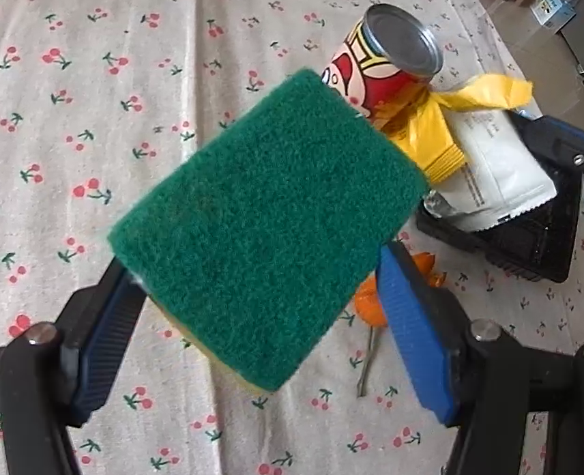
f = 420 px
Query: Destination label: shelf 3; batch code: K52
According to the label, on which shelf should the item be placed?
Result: The item should be placed on shelf 3.
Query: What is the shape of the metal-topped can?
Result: The can is cylindrical.
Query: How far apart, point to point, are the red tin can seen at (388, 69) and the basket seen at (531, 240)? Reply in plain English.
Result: In the real scene, the red tin can seen at (388, 69) and the basket seen at (531, 240) are separated by 6.4 inches, point to point.
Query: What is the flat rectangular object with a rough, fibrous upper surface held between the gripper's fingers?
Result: A scouring sponge.
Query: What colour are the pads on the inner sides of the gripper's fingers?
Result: The pads are blue.
